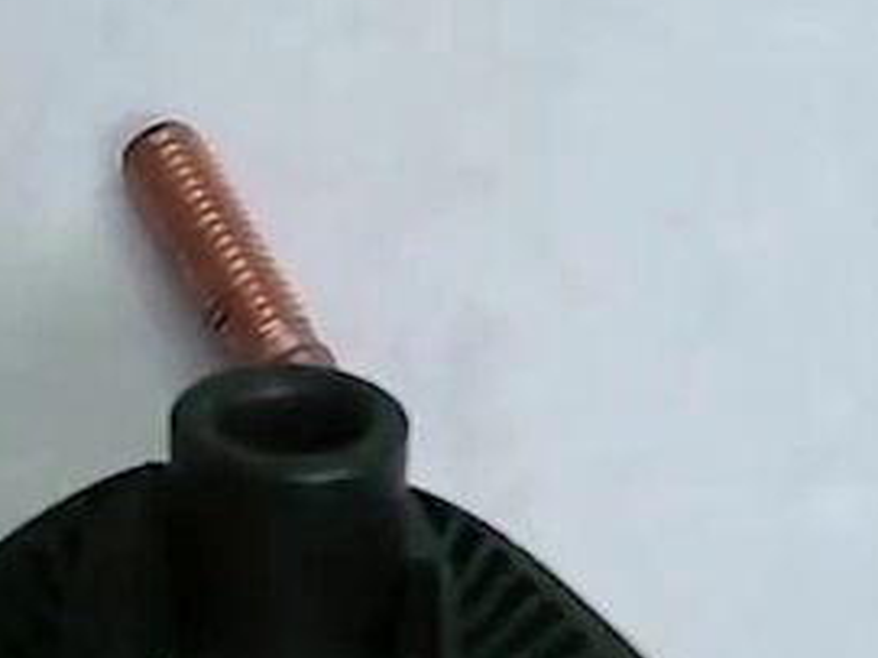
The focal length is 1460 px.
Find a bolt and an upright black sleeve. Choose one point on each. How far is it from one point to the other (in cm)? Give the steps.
Bolt: pixel (221, 241), depth ≈ 15.3 cm
Upright black sleeve: pixel (289, 620), depth ≈ 12.0 cm
Offset across the image ≈ 3.4 cm
Depth offset = 15.3 − 12.0 = 3.3 cm
Distance = √(offset across the image² + depth offset²) = √(3.4² + 3.3²) = 4.7 cm
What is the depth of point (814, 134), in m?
0.17
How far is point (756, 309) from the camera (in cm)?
16.0
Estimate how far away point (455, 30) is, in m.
0.17
